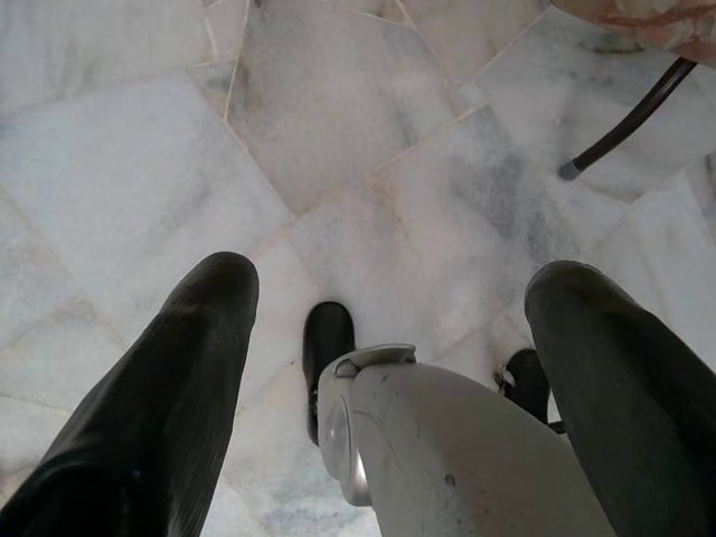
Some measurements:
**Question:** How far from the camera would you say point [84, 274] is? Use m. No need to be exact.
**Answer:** That's 0.60 metres.

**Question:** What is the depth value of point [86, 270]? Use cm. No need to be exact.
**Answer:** It's 60 centimetres away.

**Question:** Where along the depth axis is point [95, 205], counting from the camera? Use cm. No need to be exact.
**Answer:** I'd estimate 61 centimetres.

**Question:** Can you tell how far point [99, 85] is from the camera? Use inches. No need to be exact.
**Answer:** Roughly 24 inches.

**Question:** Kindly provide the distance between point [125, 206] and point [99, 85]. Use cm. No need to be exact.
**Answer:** 17 centimetres

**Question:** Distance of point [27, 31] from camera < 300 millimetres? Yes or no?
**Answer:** No

